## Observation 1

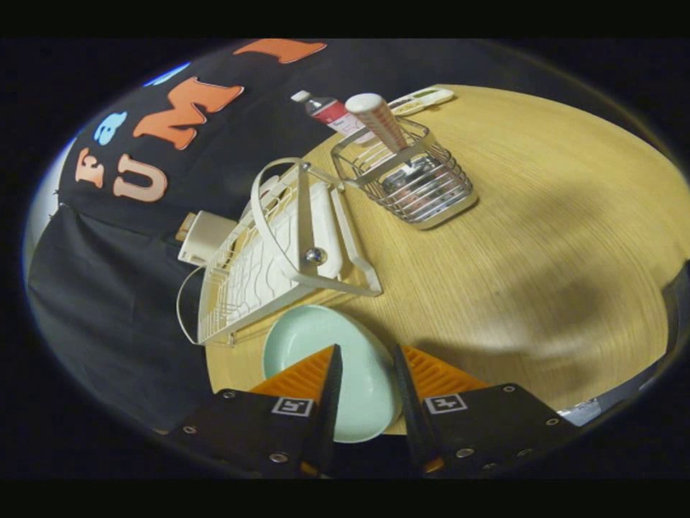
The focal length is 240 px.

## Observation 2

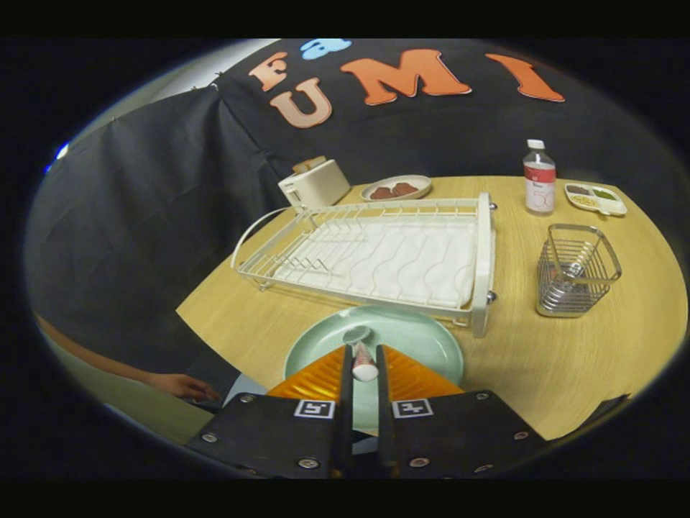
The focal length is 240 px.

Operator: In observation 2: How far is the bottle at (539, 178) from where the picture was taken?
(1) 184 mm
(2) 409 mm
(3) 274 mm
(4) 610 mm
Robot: 3
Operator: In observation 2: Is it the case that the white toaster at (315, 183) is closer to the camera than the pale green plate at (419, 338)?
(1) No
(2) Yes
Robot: 1
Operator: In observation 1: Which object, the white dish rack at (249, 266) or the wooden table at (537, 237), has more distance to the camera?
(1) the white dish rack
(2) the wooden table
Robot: 1
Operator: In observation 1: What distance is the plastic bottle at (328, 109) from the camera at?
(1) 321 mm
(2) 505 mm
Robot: 1
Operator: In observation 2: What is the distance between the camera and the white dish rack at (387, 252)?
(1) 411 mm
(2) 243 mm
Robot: 1
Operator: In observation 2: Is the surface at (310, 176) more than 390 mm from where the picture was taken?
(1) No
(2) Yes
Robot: 2
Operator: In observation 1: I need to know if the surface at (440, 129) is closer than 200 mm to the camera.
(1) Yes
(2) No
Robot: 2
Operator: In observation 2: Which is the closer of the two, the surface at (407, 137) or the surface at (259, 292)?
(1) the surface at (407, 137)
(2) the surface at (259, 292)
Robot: 2
